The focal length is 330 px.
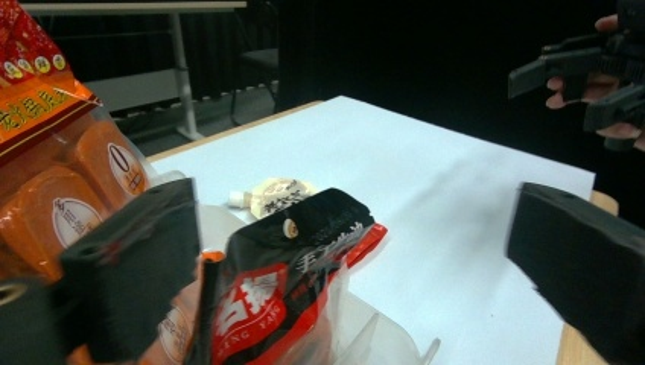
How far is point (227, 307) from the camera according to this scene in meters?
0.132

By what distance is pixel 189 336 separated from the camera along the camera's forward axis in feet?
0.661

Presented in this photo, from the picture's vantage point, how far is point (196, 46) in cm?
222.6

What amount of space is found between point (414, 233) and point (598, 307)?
0.315 m

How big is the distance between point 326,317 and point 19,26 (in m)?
0.222

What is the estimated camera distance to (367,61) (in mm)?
1374

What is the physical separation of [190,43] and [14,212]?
7.852ft

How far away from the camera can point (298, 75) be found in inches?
64.39

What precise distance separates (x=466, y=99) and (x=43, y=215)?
1.163 m

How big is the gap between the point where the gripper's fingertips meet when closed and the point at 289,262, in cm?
4.3

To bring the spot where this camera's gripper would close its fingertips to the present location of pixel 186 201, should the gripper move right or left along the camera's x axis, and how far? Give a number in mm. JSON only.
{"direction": "left", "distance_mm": 43}

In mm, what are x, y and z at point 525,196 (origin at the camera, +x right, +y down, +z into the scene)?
(52, 4, 84)

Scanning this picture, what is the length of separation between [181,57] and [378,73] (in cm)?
103.4

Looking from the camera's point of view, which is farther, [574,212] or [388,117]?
[388,117]

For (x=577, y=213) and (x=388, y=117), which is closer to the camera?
(x=577, y=213)

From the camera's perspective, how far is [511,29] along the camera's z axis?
0.956m

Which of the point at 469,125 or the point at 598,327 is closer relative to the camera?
the point at 598,327

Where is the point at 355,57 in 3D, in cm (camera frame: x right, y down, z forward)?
(14.0, -54.1, 141.6)

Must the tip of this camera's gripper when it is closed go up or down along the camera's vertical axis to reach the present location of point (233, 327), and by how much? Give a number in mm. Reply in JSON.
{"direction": "down", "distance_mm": 50}

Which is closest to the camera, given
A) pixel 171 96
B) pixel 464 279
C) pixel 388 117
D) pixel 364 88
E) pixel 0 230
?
pixel 0 230

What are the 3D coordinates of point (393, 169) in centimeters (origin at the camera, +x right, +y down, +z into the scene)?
(10.6, -2.0, 49.6)

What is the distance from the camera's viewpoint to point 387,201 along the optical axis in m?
0.425

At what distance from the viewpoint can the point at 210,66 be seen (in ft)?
7.728

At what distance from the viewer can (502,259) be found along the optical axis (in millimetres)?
348

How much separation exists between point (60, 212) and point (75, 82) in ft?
0.361

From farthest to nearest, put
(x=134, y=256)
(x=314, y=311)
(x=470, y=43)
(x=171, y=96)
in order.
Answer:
(x=171, y=96)
(x=470, y=43)
(x=314, y=311)
(x=134, y=256)

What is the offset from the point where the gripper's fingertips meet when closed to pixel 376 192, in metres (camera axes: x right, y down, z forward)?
(0.062, 0.005, 0.326)
